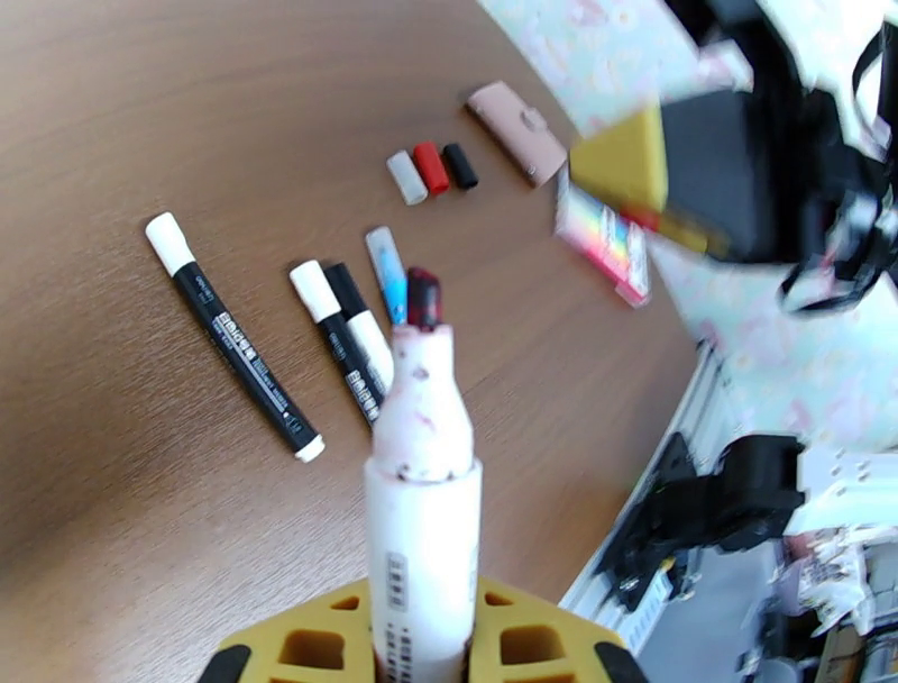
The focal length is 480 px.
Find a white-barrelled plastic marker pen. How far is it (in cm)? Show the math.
Pixel: (422, 467)
Edge pixels: (365, 475), (482, 475)
Size in the image = 482 − 365 = 117 px
True size ≈ 1.4 cm
Depth = focal length × true size ÷ size in the image = 480 × 1.4 ÷ 117 = 5.7 cm
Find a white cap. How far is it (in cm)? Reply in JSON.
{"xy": [163, 233], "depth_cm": 20.1}
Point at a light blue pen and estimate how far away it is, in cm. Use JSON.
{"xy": [382, 247], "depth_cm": 28.0}
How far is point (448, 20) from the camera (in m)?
0.435
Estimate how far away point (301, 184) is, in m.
0.270
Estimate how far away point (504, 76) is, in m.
0.454
